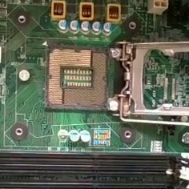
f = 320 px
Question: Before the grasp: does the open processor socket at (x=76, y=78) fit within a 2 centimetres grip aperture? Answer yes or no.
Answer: No.

